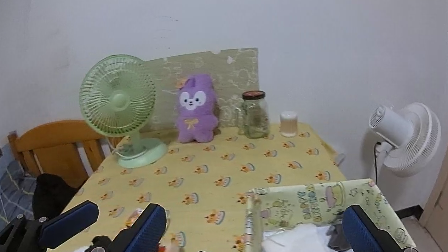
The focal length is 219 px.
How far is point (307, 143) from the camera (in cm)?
64.6
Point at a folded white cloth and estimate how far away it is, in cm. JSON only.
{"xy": [294, 250], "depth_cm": 27.6}
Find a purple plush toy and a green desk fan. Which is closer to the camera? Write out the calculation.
Purple plush toy: at (196, 109), depth ~ 66.3 cm
Green desk fan: at (119, 99), depth ~ 44.8 cm
Comparison: 44.8 < 66.3
Answer: green desk fan
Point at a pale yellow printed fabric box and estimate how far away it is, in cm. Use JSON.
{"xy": [390, 210], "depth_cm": 24.1}
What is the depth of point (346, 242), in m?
0.282
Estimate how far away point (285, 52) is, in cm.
69.4
